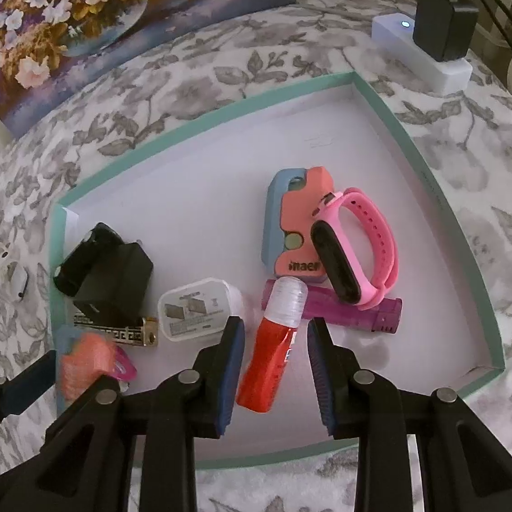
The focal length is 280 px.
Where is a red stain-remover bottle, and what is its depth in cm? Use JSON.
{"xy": [284, 311], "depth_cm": 13.6}
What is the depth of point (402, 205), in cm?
16.8
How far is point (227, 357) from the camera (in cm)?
9.1
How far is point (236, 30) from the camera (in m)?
0.276
